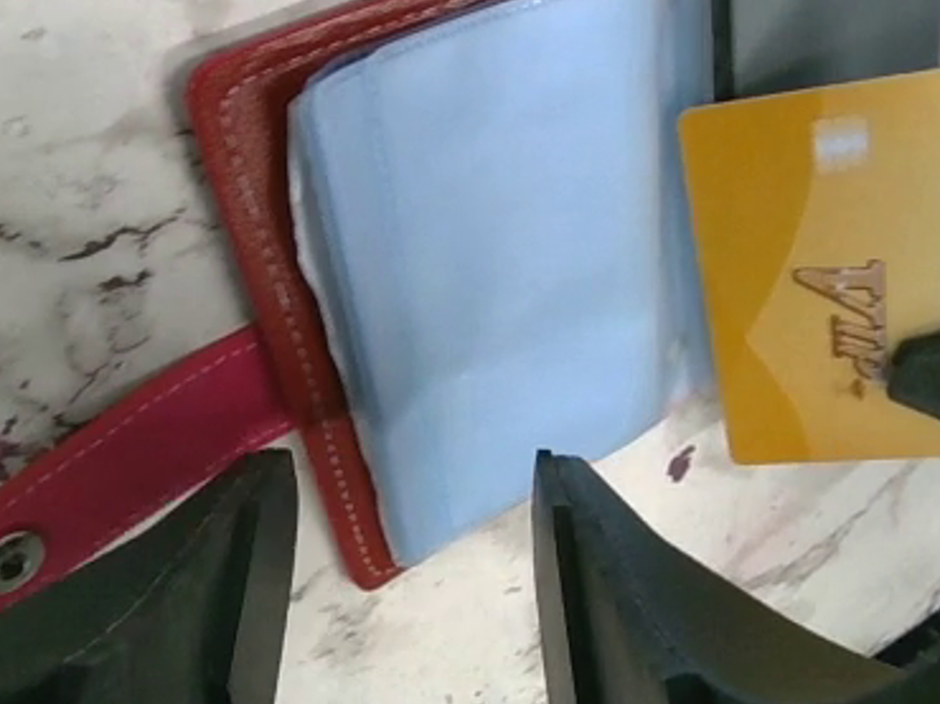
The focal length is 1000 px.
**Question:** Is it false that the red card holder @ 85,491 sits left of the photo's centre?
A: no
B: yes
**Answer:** A

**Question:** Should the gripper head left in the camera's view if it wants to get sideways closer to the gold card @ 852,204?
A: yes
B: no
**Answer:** B

